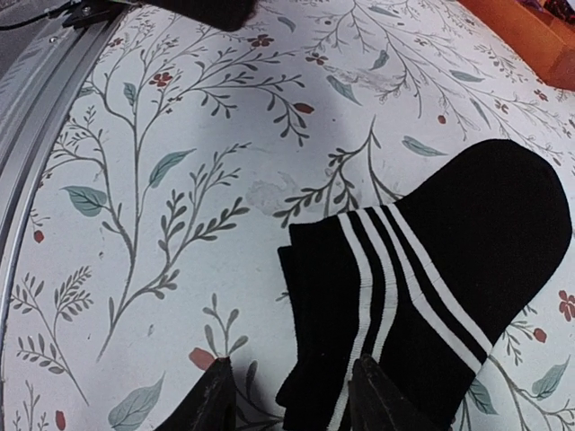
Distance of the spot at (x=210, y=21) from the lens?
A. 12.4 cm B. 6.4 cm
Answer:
B.
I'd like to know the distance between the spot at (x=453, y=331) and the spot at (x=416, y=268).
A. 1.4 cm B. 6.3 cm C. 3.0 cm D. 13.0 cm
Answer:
C.
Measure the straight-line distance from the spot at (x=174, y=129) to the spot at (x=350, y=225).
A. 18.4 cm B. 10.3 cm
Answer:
B.
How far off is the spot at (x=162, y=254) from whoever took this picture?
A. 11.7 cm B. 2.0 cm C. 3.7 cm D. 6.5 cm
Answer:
A.
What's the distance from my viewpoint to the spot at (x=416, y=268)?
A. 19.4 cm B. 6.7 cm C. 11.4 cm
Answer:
C.
